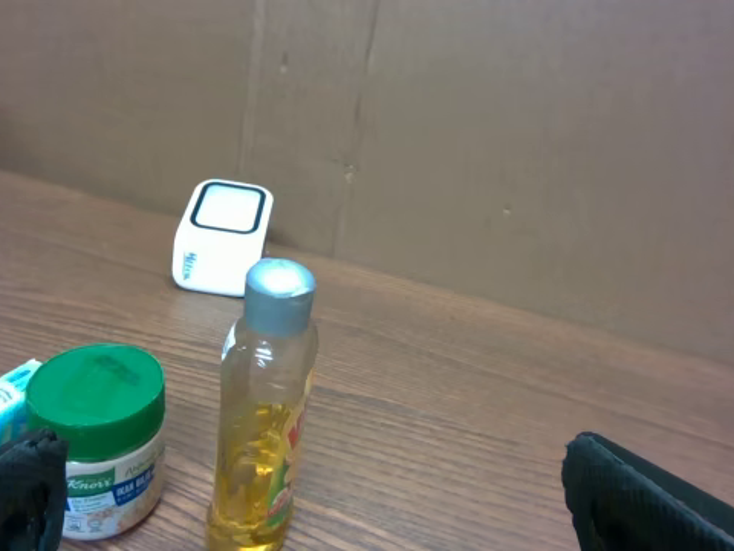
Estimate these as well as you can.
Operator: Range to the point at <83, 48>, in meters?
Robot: 0.64
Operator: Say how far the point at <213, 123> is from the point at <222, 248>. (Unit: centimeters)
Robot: 23
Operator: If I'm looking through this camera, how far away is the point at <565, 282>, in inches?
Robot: 24
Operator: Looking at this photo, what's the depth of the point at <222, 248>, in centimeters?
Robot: 49
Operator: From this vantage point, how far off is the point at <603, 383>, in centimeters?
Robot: 51
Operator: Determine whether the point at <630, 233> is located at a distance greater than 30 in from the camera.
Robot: No
